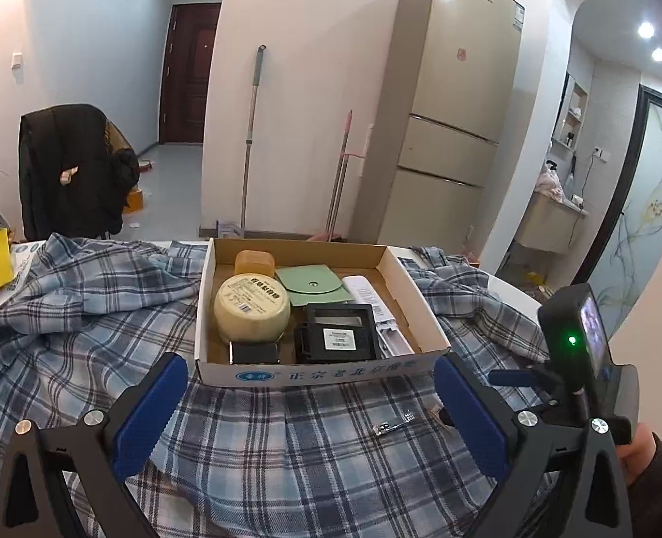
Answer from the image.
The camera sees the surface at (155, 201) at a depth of 205.0 cm.
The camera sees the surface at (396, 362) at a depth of 26.2 cm.
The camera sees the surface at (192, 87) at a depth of 314.7 cm.
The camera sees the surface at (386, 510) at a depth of 16.7 cm.
